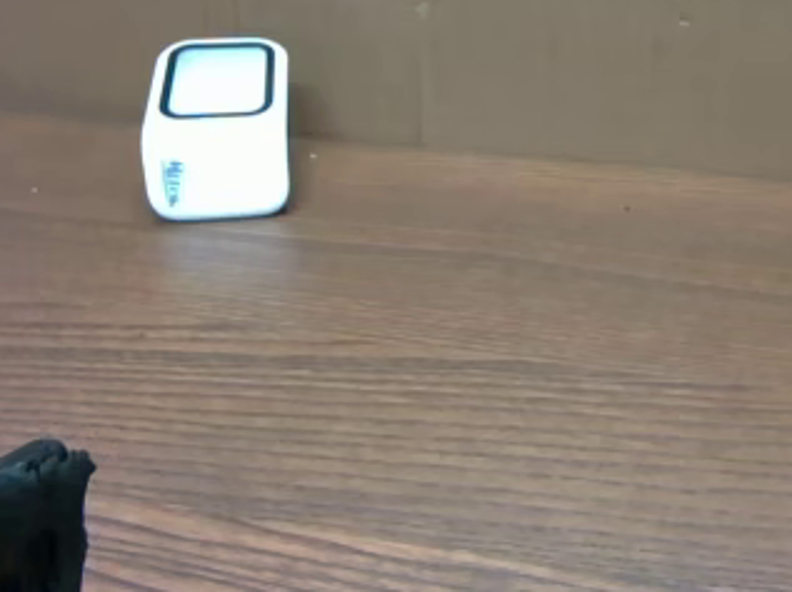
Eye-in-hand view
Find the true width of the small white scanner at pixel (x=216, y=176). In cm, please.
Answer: 8.8 cm
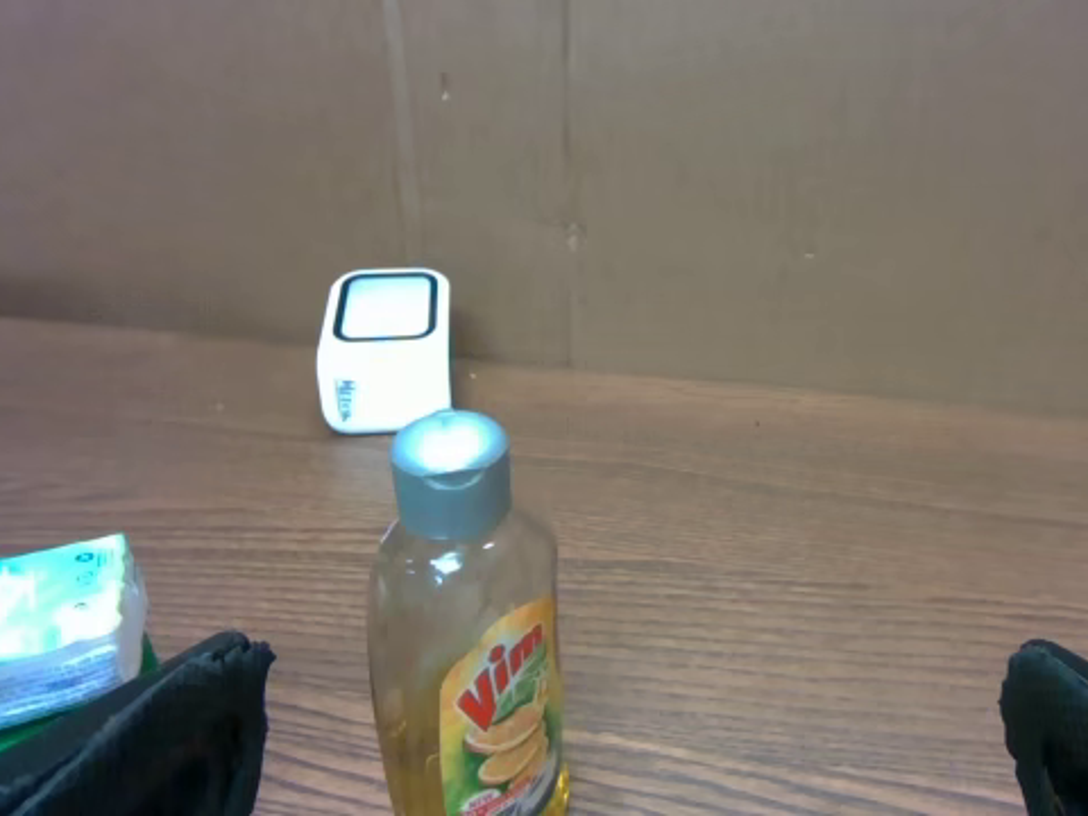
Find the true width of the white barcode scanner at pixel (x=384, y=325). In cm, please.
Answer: 8.8 cm
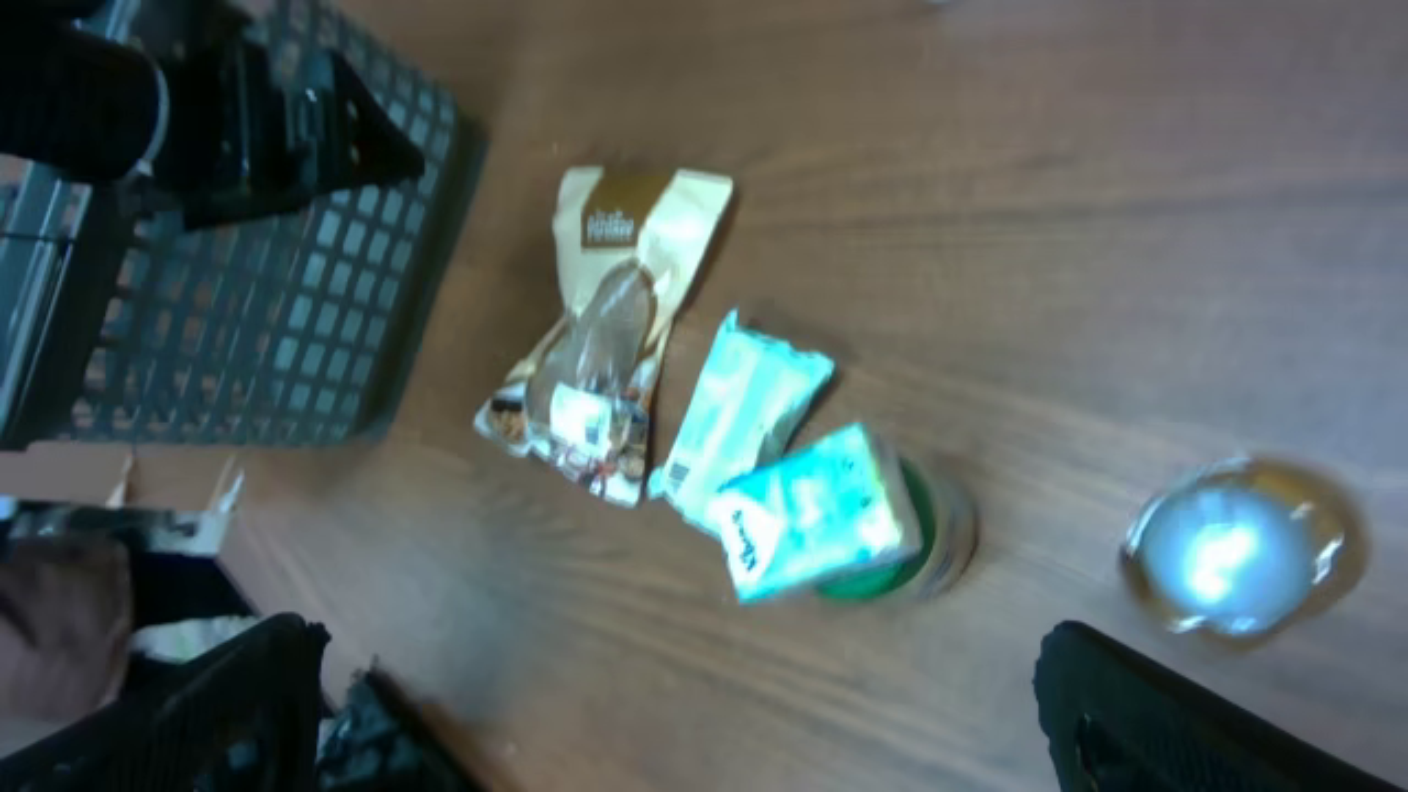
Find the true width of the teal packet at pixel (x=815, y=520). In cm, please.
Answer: 5.0 cm
